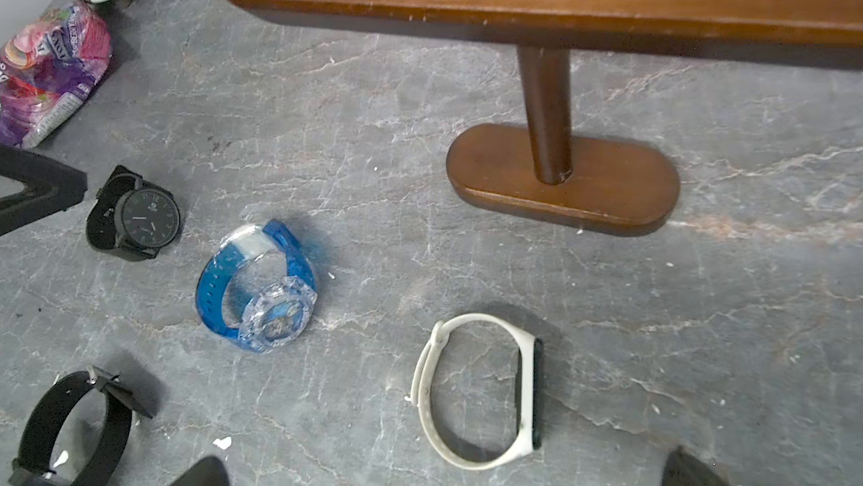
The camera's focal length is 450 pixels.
In a Ken Burns effect going from the blue translucent watch at (277, 308) to the black watch at (135, 218), does the view drift left or right? Left.
If you kept only the pixel columns with index below width / 2, would the blue translucent watch at (277, 308) still be visible? Yes.
To put the black watch at (135, 218) dead centre, is aiming the camera a bit more to the right the correct fix? No.
